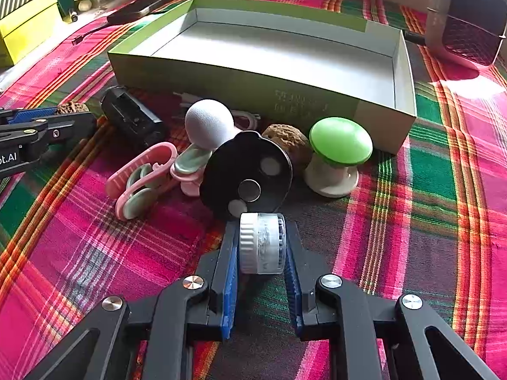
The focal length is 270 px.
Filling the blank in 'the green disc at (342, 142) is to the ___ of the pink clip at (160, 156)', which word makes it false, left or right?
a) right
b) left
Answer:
b
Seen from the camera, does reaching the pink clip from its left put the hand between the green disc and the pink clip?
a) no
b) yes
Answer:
a
